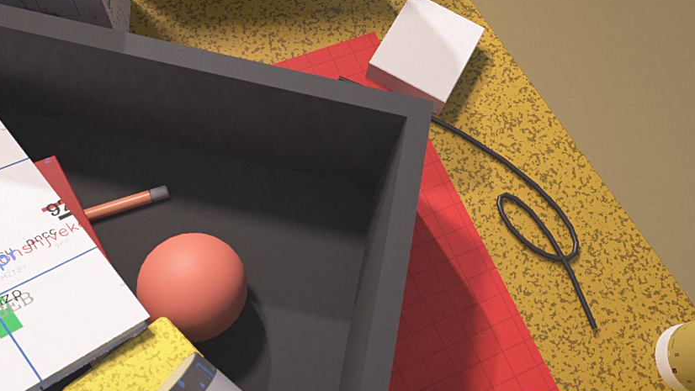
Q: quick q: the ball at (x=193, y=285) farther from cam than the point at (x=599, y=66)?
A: No
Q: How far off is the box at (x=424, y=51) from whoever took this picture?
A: 495 millimetres
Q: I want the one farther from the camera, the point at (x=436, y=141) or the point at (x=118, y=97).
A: The point at (x=436, y=141)
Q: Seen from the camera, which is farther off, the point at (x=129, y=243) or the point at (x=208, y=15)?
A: The point at (x=208, y=15)
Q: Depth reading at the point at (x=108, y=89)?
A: 402 millimetres
